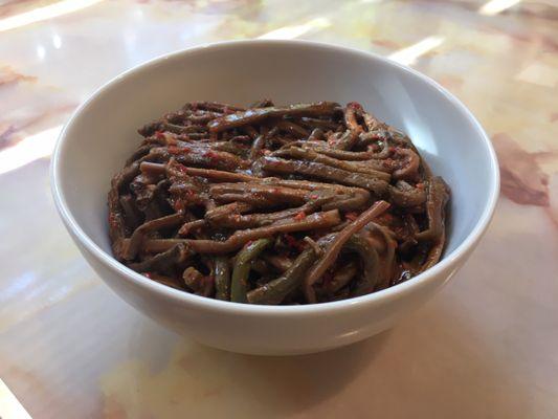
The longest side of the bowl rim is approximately 5.2 in.
